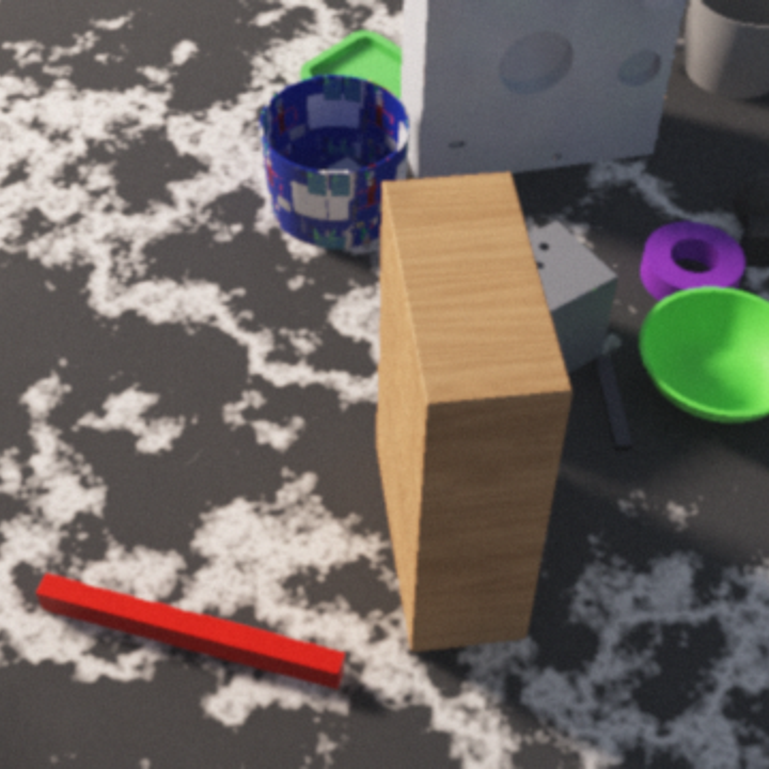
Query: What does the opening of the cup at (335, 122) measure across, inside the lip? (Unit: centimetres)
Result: 9.6 cm.
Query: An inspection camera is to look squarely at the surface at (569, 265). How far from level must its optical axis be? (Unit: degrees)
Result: 90 deg.
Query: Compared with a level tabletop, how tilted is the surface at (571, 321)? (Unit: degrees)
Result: 90 deg.
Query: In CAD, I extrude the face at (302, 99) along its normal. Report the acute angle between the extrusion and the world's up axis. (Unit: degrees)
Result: 89 deg.
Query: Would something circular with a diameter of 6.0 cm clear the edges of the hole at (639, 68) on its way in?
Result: No.
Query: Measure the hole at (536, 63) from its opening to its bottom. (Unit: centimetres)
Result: 1.4 cm.
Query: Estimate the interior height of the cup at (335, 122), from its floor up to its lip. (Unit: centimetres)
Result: 6.6 cm.
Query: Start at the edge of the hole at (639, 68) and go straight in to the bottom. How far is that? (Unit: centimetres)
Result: 1.1 cm.
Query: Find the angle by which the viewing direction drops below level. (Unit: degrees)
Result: 50 deg.
